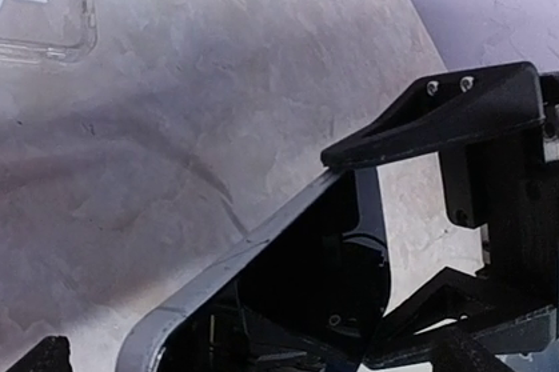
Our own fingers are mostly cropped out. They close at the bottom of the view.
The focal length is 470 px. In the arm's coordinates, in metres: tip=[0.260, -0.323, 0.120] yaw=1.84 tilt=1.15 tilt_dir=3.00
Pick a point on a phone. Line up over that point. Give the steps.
Phone: at (247, 362)
Going straight down, the gripper lands at: (253, 361)
Error right in the image: about -0.002 m
Error up in the image: about 0.000 m
Image right, in the arm's axes = (cos(yaw), sin(yaw)) = (cos(1.84), sin(1.84)) = (-0.266, 0.964)
Image up, in the arm's axes = (-sin(yaw), cos(yaw)) = (-0.964, -0.266)
Move = error right * image right + error up * image up = -0.002 * (-0.266, 0.964) + 0.000 * (-0.964, -0.266) = (0.001, -0.002) m
Target = tip + move = (0.260, -0.323) + (0.001, -0.002) = (0.261, -0.325) m
Length of the move = sqrt(0.001^2 + (-0.002)^2) = 0.002 m
Lined up before the move (within 0.02 m)? 0.002 < 0.02, so yes
